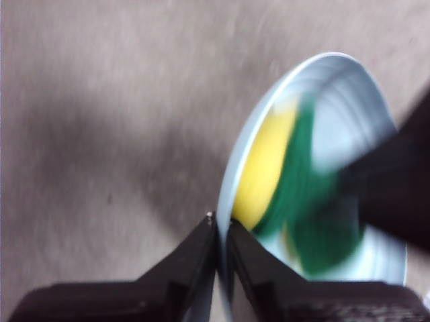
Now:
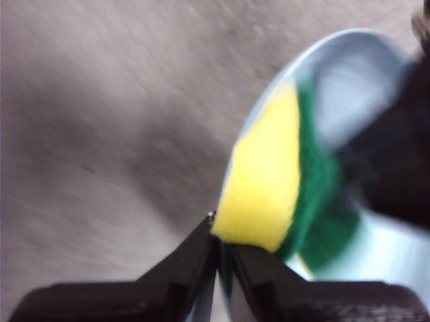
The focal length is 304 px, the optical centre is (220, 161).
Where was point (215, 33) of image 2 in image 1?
[219, 74]
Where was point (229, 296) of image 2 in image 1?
on the gripper
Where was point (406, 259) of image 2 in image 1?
hidden
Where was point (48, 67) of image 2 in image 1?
[64, 107]
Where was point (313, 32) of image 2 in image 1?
hidden
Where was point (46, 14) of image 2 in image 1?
[64, 58]
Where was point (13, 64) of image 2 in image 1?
[31, 104]
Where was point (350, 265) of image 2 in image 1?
hidden
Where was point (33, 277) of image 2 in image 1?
hidden
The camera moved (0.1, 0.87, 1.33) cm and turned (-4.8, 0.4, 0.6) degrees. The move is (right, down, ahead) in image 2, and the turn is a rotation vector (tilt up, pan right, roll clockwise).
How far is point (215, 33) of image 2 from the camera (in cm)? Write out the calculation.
In image 1: (219, 74)
Lens distortion: small
Without the rotation = (219, 74) rotated by (4.8, -0.4, -0.6) degrees = (216, 46)
Shift in y = 46 − 33 = 13 px
Pixels from centre = 46 − 161 = -115 px
Depth = (focal length × move down − pixels from centre × move ahead) / shift = (304 × 0.87 − (-115) × 1.33) / 13 = (264.48 − (-152.95)) / 13 = 417.43 / 13 = 32.1 cm
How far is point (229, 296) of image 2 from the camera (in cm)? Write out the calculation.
In image 1: it moves with the camera, so can't triangulate
Depth ≈ 10.9 cm
